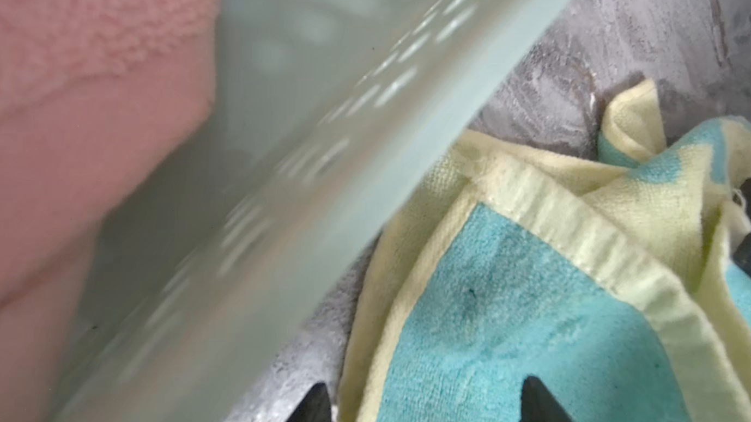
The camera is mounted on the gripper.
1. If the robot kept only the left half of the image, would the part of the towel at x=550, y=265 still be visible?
no
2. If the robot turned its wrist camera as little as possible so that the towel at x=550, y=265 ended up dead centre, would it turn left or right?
right
